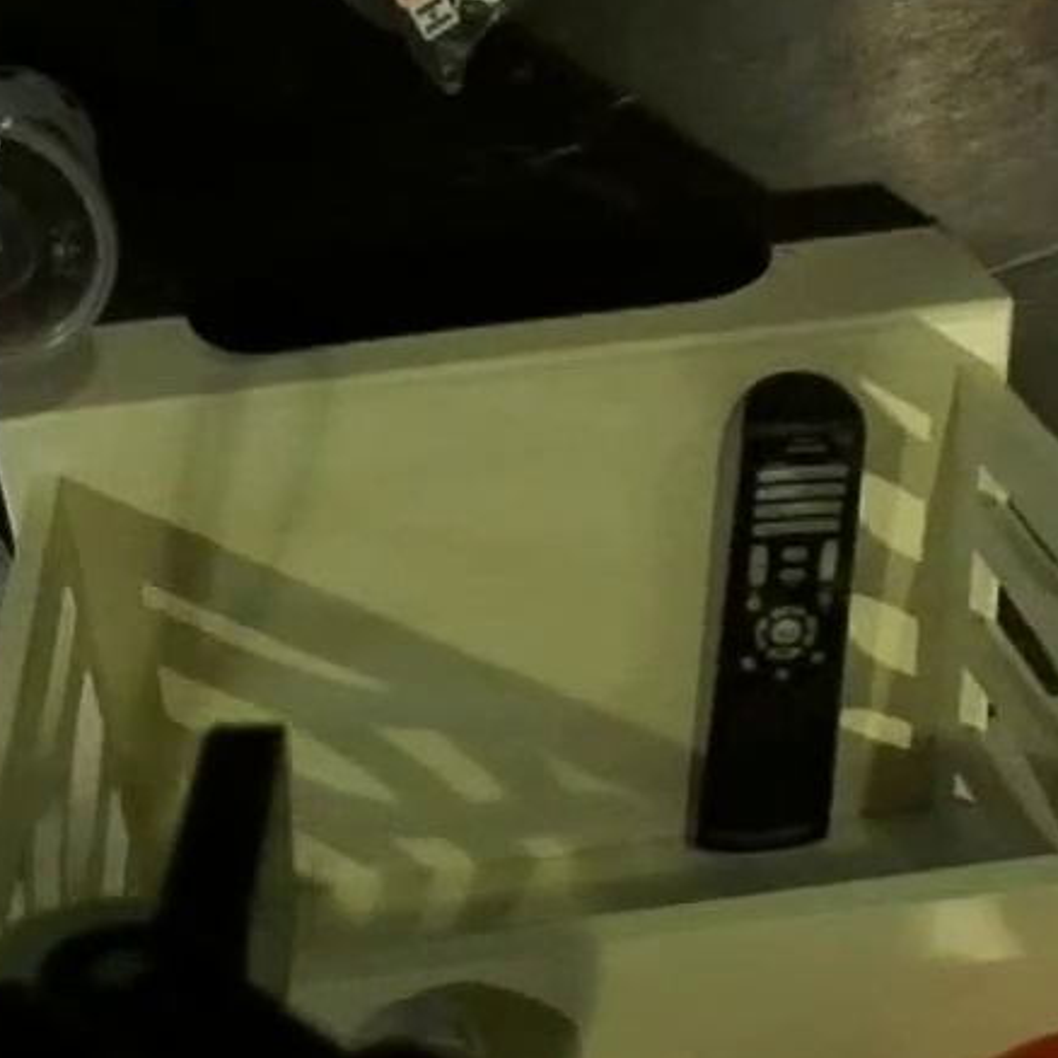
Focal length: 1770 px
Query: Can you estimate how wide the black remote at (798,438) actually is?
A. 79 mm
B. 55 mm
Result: B
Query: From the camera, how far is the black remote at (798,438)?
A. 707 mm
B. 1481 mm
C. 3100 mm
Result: A
